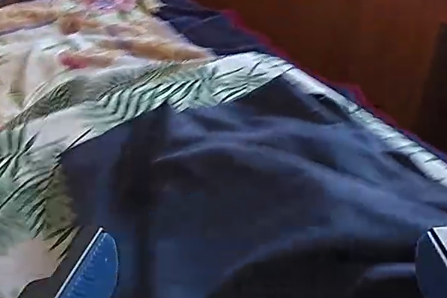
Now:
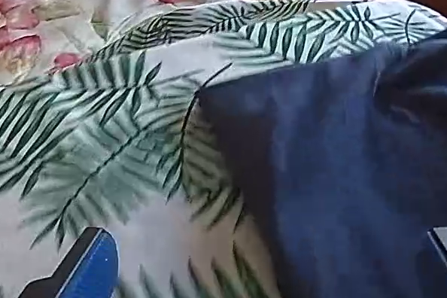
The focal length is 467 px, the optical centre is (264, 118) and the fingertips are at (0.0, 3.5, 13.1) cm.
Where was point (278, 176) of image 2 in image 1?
[104, 218]
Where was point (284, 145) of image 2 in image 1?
[104, 195]
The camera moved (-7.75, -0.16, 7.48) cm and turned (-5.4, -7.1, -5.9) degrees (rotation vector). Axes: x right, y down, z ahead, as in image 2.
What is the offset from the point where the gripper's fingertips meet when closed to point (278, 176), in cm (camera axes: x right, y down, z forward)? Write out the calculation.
Same point in image 1: (104, 218)
Lens distortion: too large to triangulate
Depth by eye: about 22.4 cm
Right of the camera = (x - centre x) * depth / focal length = (278 - 264) * 22.4 / 467 = 0.7 cm
Down from the camera = (y - centre y) * depth / focal length = (176 - 118) * 22.4 / 467 = 2.8 cm
From the fingertips = (right, down, depth) - fingertips = (0.7, 2.8, 22.4) - (0.0, 3.5, 13.1) = (0.7, -0.7, 9.3) cm
Between the fingers? no
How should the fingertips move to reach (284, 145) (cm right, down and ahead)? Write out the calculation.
Same point in image 1: (104, 195)
Lens distortion: too large to triangulate
Depth by eye: about 23.8 cm
Right of the camera = (x - centre x) * depth / focal length = (284 - 264) * 23.8 / 467 = 1.0 cm
Down from the camera = (y - centre y) * depth / focal length = (145 - 118) * 23.8 / 467 = 1.4 cm
From the fingertips = (right, down, depth) - fingertips = (1.0, 1.4, 23.8) - (0.0, 3.5, 13.1) = (1.0, -2.1, 10.7) cm
Between the fingers? no
